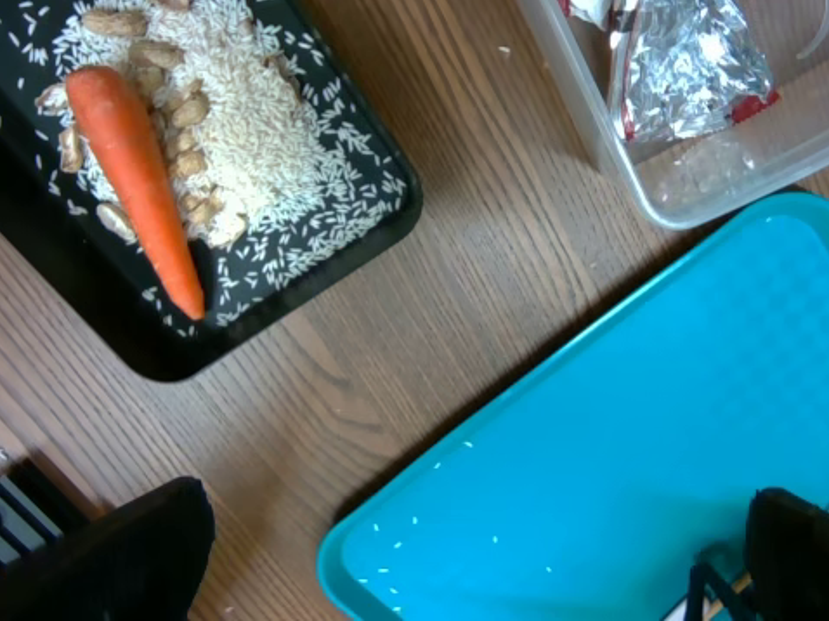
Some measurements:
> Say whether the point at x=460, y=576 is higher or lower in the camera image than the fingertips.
lower
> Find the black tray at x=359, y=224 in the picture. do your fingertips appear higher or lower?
lower
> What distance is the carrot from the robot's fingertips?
267mm
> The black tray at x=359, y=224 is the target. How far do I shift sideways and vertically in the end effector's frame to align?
69mm to the left, 26mm down
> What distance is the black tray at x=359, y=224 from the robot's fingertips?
251mm
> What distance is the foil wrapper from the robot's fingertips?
264mm
